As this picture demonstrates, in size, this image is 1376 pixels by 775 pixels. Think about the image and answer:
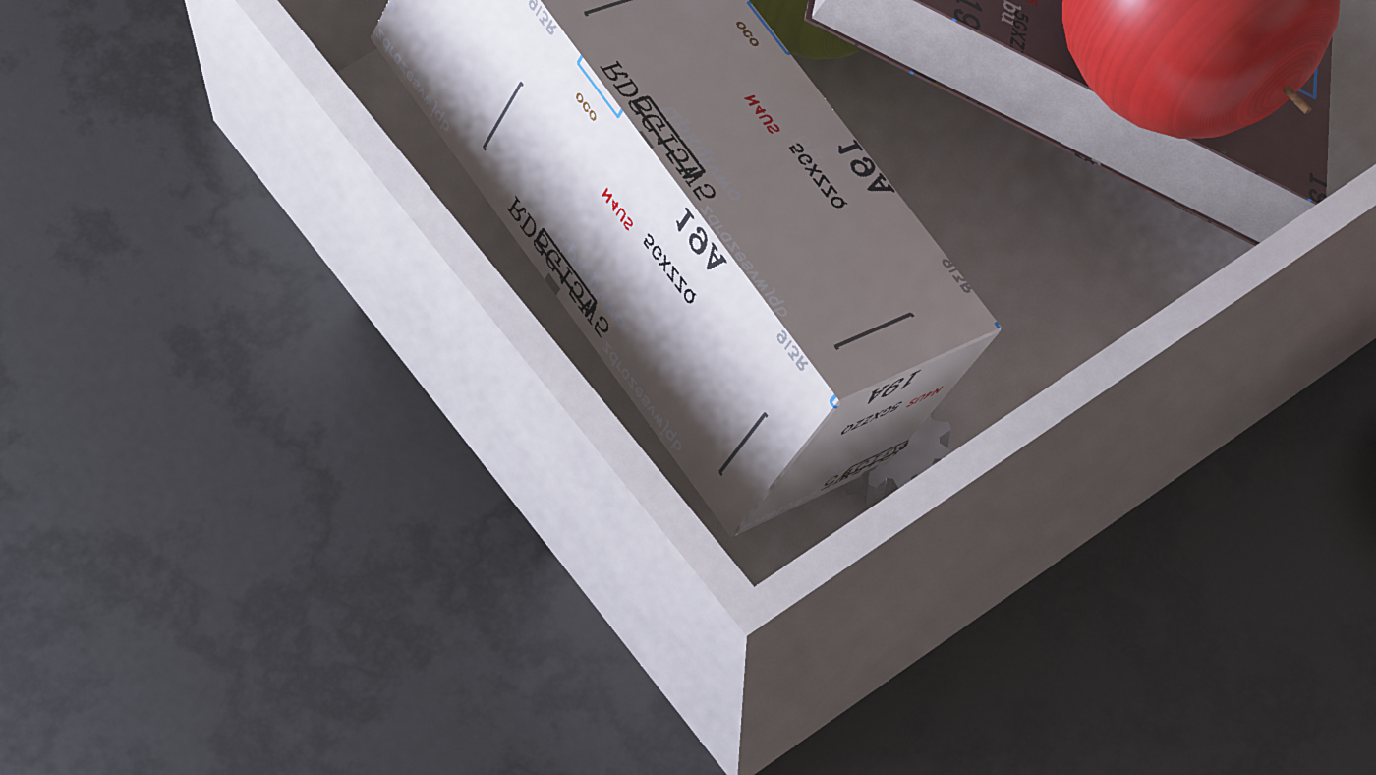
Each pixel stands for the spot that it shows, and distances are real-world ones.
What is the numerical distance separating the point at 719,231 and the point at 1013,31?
0.423 feet

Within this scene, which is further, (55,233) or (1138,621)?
(55,233)

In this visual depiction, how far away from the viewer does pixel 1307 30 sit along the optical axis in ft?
2.93

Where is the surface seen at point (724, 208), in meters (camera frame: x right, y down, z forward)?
(0.011, -0.052, 0.883)

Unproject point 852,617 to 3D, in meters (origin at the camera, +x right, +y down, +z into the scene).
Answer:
(0.048, 0.066, 0.873)

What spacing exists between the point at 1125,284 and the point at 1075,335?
2.6cm

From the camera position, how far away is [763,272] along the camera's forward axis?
34.46 inches

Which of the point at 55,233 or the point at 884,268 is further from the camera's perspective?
the point at 55,233

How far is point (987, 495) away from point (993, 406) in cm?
12.7

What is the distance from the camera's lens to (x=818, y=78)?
104.7 cm

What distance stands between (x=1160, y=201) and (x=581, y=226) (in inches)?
8.67

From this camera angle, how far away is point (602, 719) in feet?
3.09

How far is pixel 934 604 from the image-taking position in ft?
3.00

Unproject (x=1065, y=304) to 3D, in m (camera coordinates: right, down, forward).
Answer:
(0.126, -0.028, 1.007)

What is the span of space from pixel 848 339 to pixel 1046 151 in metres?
0.19

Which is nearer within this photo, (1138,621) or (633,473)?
(633,473)

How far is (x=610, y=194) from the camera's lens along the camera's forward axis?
0.91 meters

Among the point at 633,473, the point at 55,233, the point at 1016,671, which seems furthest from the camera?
the point at 55,233

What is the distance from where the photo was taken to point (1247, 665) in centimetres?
95.1

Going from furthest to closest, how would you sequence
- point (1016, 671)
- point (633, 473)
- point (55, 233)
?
point (55, 233)
point (1016, 671)
point (633, 473)

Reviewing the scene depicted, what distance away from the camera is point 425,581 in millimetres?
962

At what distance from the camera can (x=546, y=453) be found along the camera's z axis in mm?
902

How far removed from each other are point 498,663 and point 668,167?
6.81 inches
